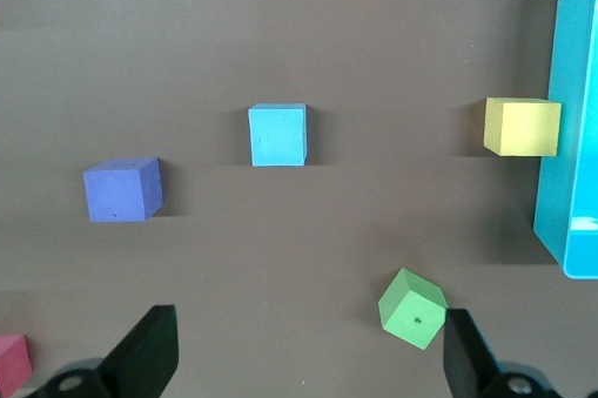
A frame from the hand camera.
Q1. What's the remaining forward stroke to the cube at [123, 187]?
[A] 0.494 m
[B] 0.719 m
[C] 0.234 m
[D] 0.340 m
A1. [D]

Q2. gripper has to go left to reach the cube at [123, 187]?
[A] Yes
[B] No
A2. [A]

